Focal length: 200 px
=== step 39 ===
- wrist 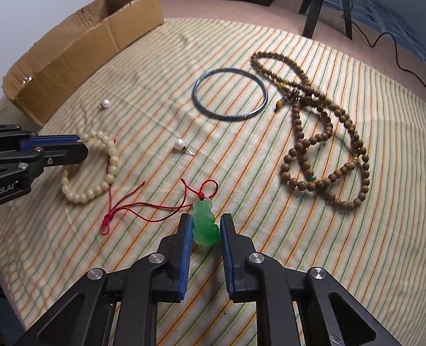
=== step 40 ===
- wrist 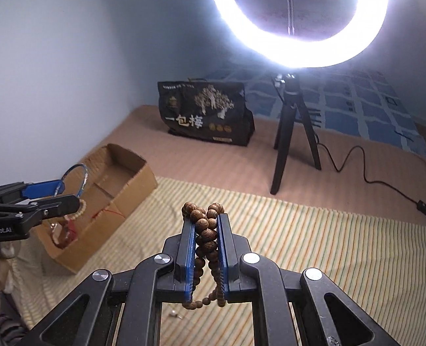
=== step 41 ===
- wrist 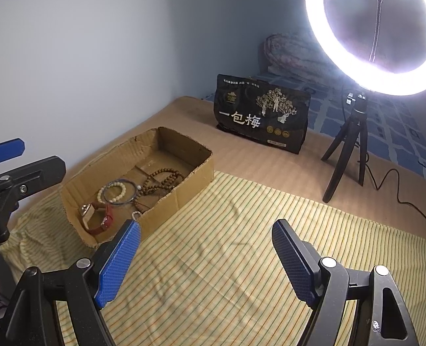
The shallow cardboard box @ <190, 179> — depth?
approximately 316 mm
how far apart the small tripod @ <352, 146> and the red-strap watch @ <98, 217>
approximately 470 mm
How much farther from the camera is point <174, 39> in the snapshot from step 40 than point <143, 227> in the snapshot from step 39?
581 mm
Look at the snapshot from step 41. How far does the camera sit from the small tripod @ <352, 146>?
approximately 296 mm
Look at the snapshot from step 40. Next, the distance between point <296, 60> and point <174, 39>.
approximately 694 mm
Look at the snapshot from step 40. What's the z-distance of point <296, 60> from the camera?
approximately 231 mm
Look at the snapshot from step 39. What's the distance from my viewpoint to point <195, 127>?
approximately 161 mm
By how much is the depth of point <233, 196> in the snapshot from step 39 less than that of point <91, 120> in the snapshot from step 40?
404 mm
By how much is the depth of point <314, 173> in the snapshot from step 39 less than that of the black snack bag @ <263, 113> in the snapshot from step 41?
306 mm
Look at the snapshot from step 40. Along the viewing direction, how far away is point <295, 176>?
approximately 371 mm
